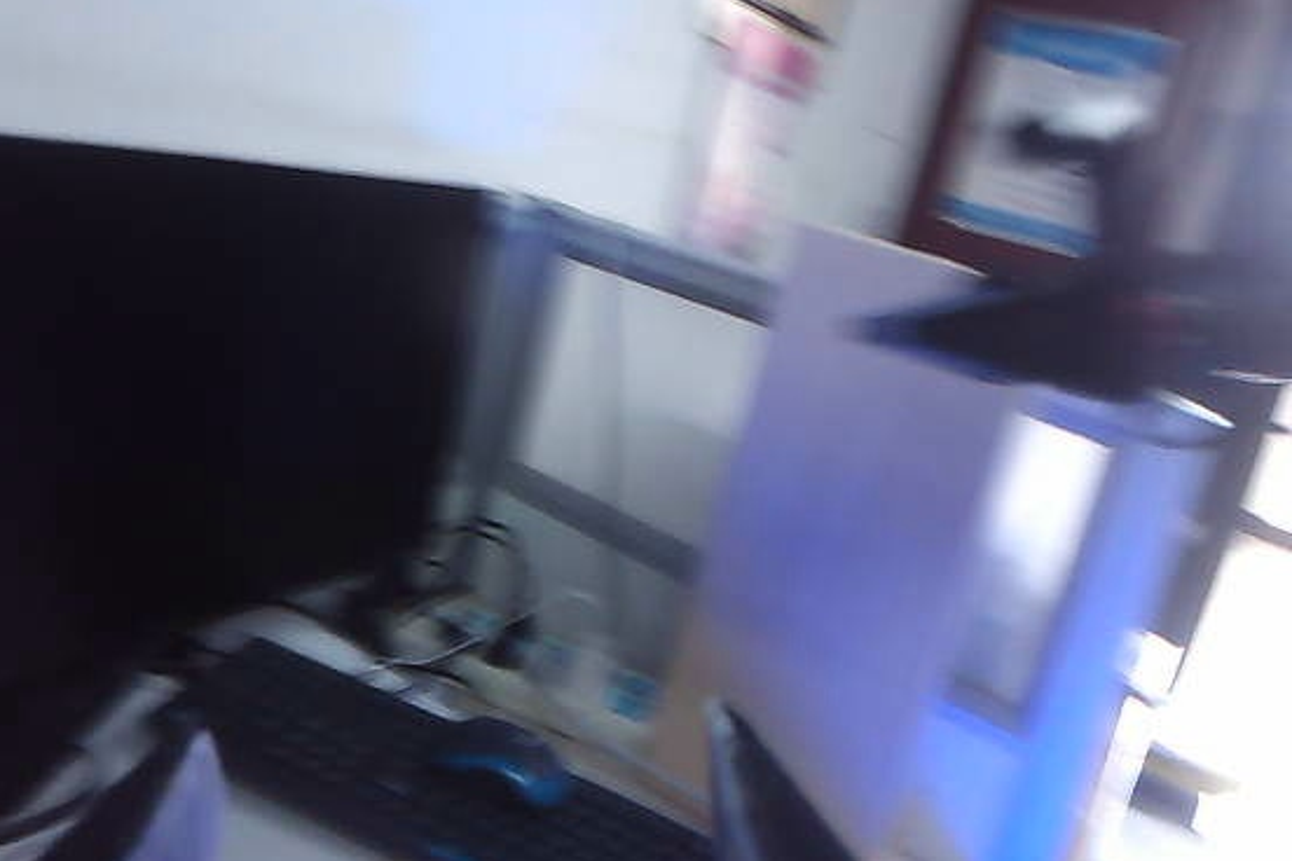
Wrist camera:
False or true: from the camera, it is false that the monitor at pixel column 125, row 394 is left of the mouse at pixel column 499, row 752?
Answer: false
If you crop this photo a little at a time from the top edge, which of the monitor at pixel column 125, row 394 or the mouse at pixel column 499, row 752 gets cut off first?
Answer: the monitor
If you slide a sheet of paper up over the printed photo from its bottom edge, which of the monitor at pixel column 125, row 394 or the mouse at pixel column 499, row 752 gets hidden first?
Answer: the mouse
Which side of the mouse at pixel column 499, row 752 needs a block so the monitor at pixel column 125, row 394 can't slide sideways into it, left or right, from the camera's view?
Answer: left
